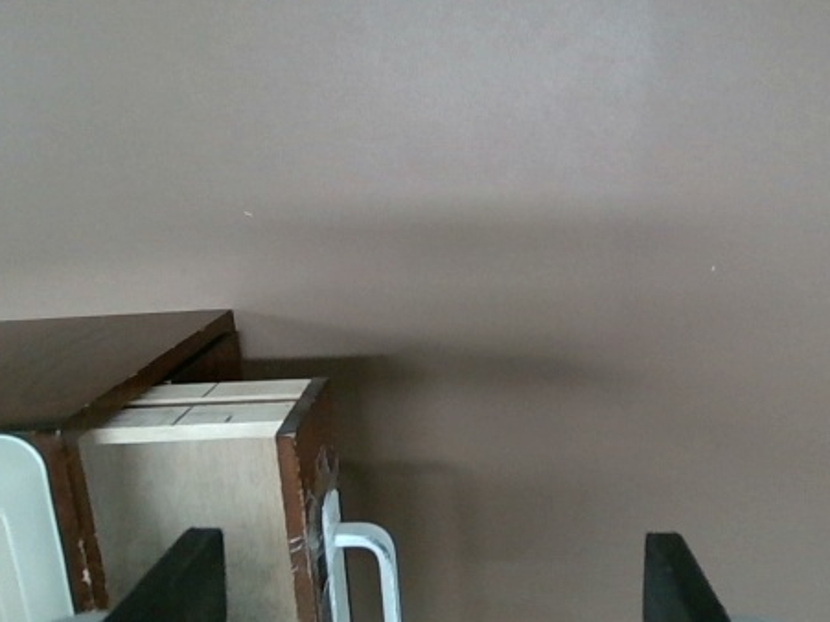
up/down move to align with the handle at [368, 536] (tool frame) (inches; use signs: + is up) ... -4.8
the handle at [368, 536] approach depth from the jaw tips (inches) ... 8.1
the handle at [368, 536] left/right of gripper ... left
